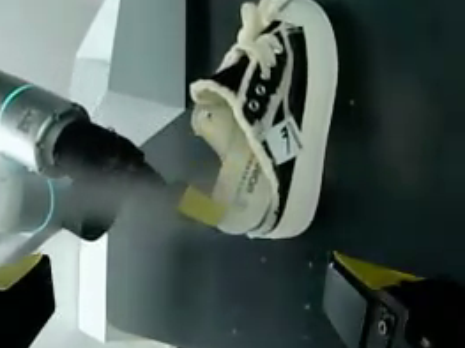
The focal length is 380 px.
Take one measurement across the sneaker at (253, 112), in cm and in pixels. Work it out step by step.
Actual span ≈ 13.4 cm
Endpoints: (194, 104), (329, 124)
Apparent span = √((329 - 194)² + (124 - 104)²) = 136 px
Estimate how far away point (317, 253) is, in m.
0.327
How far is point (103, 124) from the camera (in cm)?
68.4
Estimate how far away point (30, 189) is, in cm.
42.7
